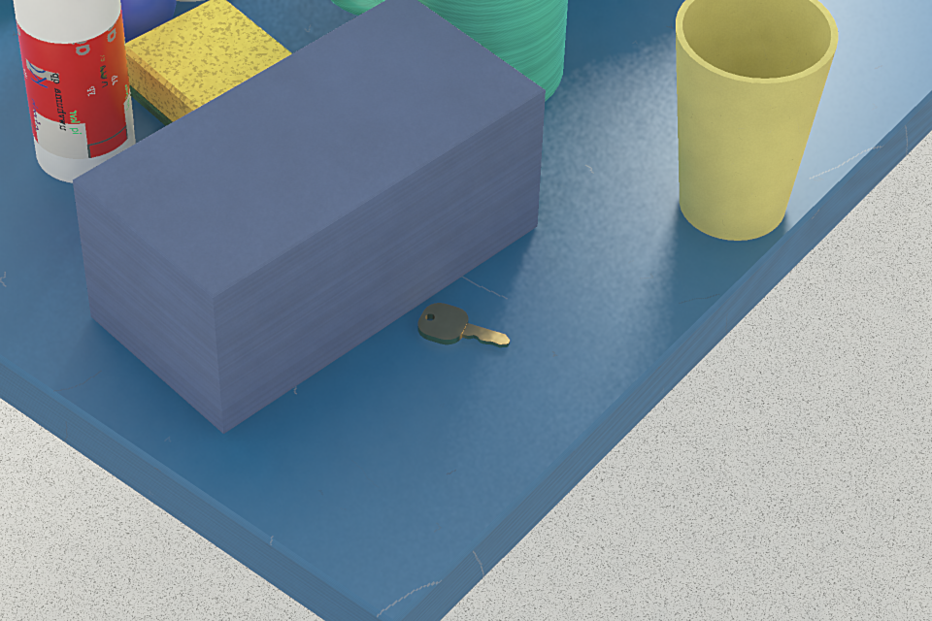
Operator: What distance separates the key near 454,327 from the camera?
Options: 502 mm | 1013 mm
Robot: 1013 mm
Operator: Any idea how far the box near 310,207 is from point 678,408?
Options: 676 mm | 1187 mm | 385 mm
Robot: 1187 mm
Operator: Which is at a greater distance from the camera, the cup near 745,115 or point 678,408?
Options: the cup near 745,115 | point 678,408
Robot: point 678,408
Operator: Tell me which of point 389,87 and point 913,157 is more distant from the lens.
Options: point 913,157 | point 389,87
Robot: point 913,157
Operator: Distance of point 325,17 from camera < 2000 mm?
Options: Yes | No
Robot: Yes
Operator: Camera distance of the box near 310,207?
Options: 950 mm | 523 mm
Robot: 950 mm
